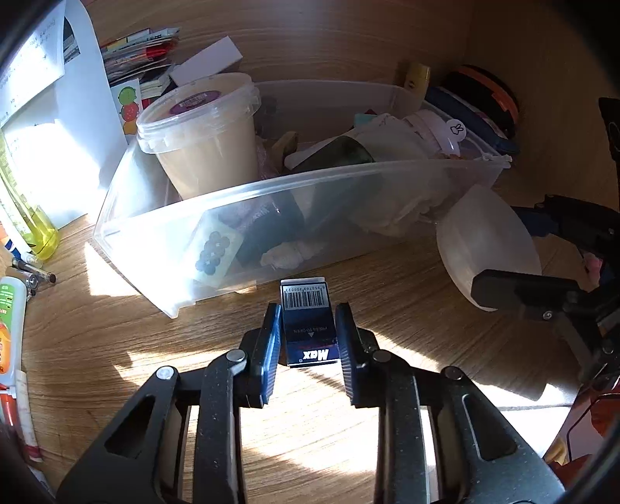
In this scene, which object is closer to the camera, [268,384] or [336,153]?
[268,384]

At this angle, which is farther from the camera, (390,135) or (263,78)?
(263,78)

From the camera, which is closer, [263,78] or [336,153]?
[336,153]

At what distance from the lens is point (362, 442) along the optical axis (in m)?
0.09

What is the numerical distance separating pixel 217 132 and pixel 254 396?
0.340 ft

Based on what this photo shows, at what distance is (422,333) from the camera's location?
0.13 m

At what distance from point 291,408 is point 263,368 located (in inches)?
1.82

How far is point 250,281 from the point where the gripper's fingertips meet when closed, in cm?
3.8

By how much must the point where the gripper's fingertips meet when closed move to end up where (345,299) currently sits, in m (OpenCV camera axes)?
(0.022, -0.005, 0.009)

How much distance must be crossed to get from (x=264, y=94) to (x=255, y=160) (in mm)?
113

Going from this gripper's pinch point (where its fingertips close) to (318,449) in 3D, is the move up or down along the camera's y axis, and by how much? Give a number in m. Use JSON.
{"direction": "down", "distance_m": 0.063}

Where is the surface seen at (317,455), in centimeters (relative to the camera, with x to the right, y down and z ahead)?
(0.4, 10.1, 8.5)

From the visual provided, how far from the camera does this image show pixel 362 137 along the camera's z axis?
0.15 meters

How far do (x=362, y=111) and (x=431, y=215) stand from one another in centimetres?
15.1

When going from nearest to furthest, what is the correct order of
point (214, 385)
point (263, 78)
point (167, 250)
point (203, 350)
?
1. point (214, 385)
2. point (167, 250)
3. point (203, 350)
4. point (263, 78)

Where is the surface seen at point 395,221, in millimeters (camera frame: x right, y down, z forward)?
(54, -18, 139)

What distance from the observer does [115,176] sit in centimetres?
7.9

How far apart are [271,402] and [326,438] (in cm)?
3.4

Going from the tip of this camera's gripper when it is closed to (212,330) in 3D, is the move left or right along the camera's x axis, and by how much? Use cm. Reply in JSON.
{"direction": "left", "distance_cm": 5.4}

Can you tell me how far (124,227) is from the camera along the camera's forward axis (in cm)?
6.4

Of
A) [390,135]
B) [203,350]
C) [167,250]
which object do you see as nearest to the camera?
[167,250]

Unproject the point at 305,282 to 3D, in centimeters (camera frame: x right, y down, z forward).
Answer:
(-0.2, 1.8, 13.2)

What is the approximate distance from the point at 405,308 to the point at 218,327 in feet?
0.37

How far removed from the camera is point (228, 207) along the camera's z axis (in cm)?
7.9

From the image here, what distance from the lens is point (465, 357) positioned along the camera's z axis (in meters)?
0.12

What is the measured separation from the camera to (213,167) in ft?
0.34

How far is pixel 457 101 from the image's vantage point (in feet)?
0.89
